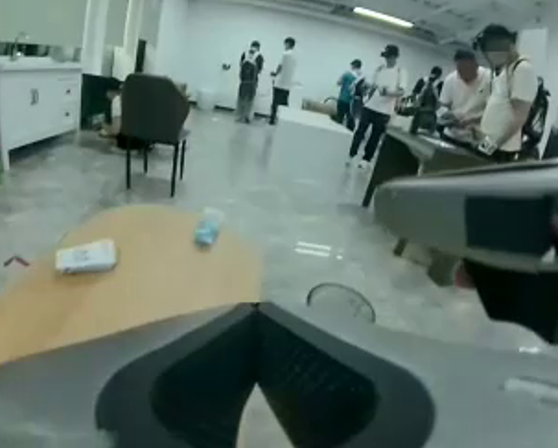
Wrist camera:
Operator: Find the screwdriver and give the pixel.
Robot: The camera can't see the screwdriver from here.
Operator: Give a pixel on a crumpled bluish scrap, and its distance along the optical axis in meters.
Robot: column 207, row 229, 0.75 metres
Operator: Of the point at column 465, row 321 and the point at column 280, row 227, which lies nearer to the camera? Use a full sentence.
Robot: In the depth comparison of the point at column 465, row 321 and the point at column 280, row 227, the closer one is the point at column 465, row 321.
